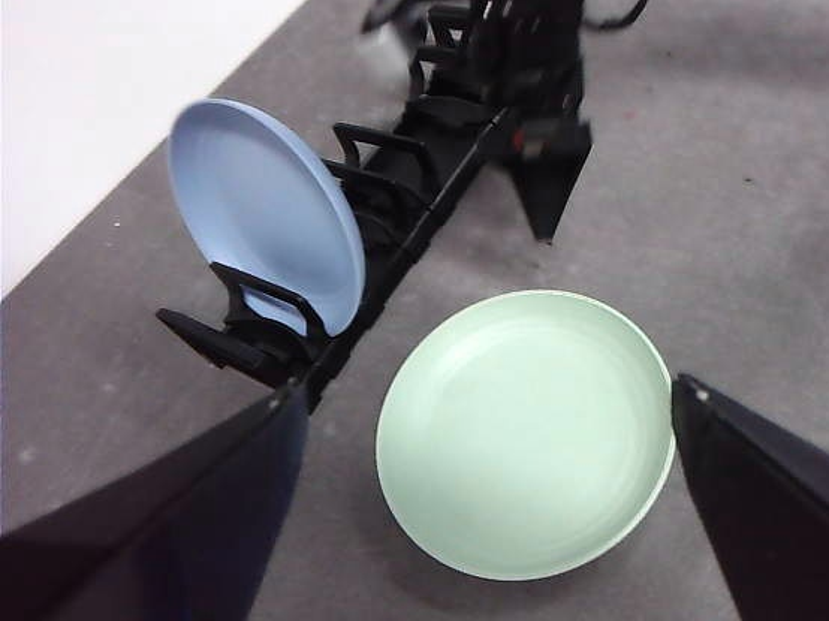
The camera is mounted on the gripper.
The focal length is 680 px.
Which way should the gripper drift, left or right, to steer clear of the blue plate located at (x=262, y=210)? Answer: Right.
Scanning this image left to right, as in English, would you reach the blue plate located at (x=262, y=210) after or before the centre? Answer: Before.
